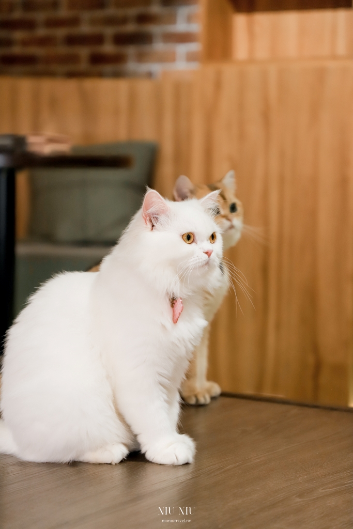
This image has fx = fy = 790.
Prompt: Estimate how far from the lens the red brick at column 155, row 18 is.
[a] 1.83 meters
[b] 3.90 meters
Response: [b] 3.90 meters

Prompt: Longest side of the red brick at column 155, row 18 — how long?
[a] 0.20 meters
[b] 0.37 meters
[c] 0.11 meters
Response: [a] 0.20 meters

